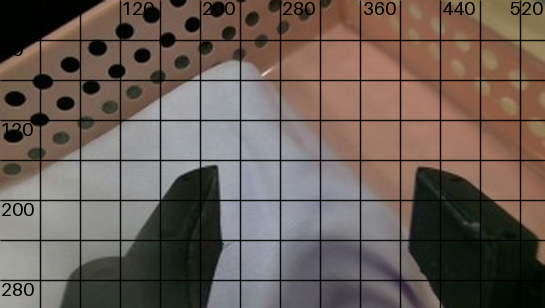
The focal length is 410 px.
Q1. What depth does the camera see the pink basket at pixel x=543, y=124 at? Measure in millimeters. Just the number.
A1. 162

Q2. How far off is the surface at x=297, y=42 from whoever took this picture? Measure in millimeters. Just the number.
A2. 253

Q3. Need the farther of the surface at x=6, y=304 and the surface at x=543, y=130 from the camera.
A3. surface at x=6, y=304

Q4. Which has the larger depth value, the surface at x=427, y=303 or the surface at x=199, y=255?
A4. surface at x=427, y=303

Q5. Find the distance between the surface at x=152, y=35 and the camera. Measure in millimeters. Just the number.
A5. 209

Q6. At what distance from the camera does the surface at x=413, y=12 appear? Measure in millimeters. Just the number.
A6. 202

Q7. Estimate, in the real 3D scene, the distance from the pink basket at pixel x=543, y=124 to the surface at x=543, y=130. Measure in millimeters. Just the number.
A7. 3

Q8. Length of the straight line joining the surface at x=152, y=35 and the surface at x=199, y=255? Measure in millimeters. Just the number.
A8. 159

